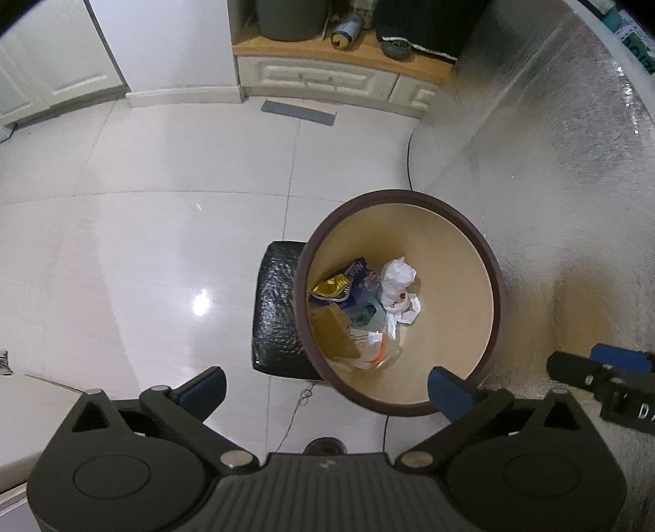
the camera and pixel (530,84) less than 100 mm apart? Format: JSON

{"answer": false}

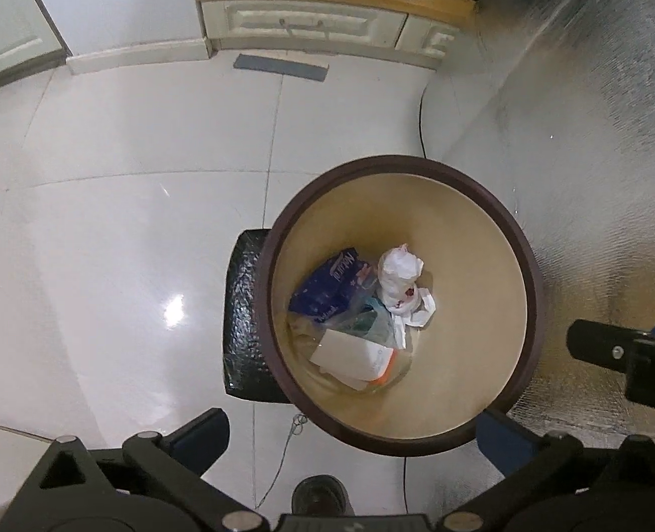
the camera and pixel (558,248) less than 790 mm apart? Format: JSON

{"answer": true}

